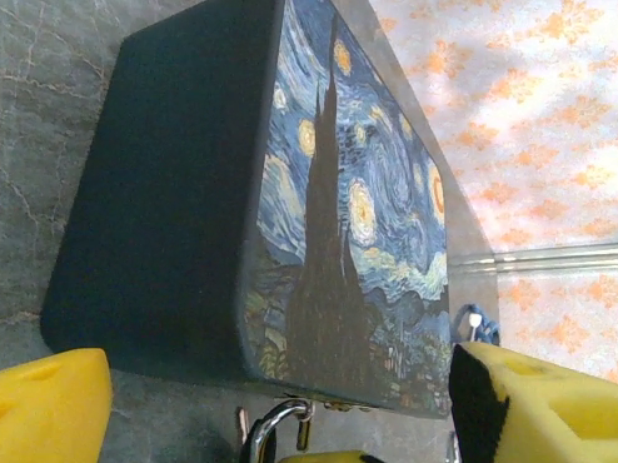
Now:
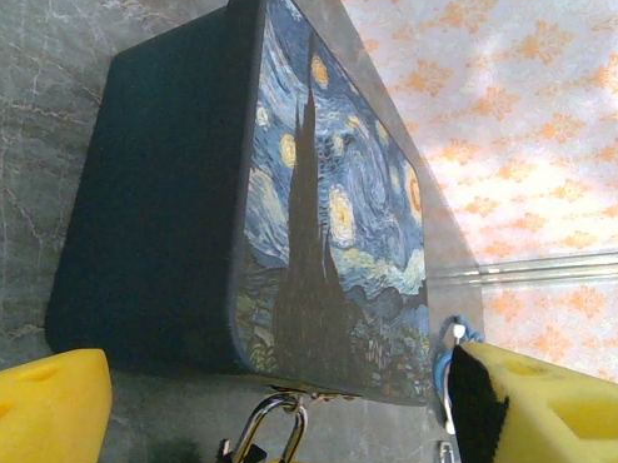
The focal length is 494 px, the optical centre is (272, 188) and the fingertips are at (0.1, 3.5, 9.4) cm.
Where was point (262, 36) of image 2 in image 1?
[281, 14]
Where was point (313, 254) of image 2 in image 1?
[331, 252]
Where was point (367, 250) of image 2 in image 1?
[388, 251]
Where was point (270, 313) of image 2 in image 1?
[284, 314]
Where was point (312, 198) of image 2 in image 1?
[331, 191]
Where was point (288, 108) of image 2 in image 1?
[308, 92]
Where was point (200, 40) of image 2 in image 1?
[215, 16]
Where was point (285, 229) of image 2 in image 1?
[302, 223]
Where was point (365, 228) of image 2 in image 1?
[387, 226]
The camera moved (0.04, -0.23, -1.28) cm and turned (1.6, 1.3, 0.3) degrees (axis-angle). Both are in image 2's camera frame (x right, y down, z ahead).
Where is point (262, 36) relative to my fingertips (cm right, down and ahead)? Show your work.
In image 1: (281, 14)
Lens distortion: small
Corrected for the turn = (281, 14) rotated by (-1.6, -1.3, -0.3) degrees = (269, 29)
Shift in x = 269 − 262 = 7 px, too small to triangulate
Depth ≈ 15.3 cm
Right of the camera = (x − centre x) × depth / focal length = (262 − 272) × 15.3 / 494 = -0.3 cm
Down from the camera = (y − centre y) × depth / focal length = (36 − 188) × 15.3 / 494 = -4.7 cm
Offset = (right, down, depth) − fingertips = (-0.3, -4.7, 15.3) − (0.1, 3.5, 9.4) = (-0.4, -8.2, 5.9) cm
Would the fingertips close on that exact spot? no
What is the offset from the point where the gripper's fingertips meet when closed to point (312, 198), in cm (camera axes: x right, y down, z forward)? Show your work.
In image 1: (331, 191)
Lens distortion: small
Corrected for the turn = (331, 191) rotated by (-1.6, -1.3, -0.3) degrees = (320, 204)
Shift in x = 320 − 312 = 8 px, too small to triangulate
Depth ≈ 16.2 cm
Right of the camera = (x − centre x) × depth / focal length = (312 − 272) × 16.2 / 494 = 1.3 cm
Down from the camera = (y − centre y) × depth / focal length = (198 − 188) × 16.2 / 494 = 0.3 cm
Offset = (right, down, depth) − fingertips = (1.3, 0.3, 16.2) − (0.1, 3.5, 9.4) = (1.2, -3.2, 6.8) cm
Would the fingertips close on that exact spot? no
